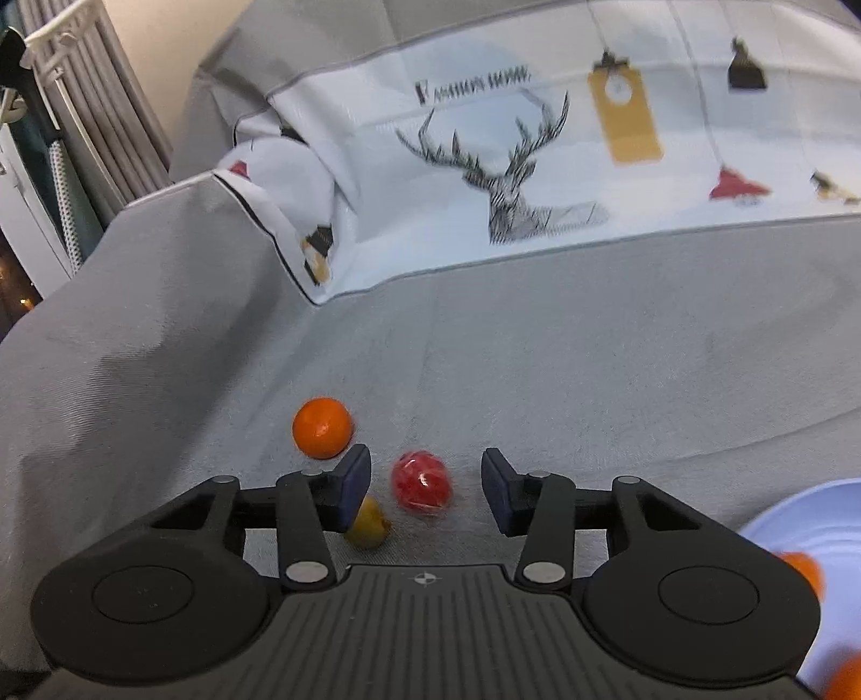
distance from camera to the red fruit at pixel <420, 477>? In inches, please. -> Close to 7.2 inches.
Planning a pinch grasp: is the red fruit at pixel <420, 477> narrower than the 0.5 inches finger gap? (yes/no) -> no
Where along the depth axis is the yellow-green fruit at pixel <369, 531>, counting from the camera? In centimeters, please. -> It's 18.0 centimeters away.
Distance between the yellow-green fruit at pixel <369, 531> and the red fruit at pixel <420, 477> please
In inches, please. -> Just about 1.4 inches.
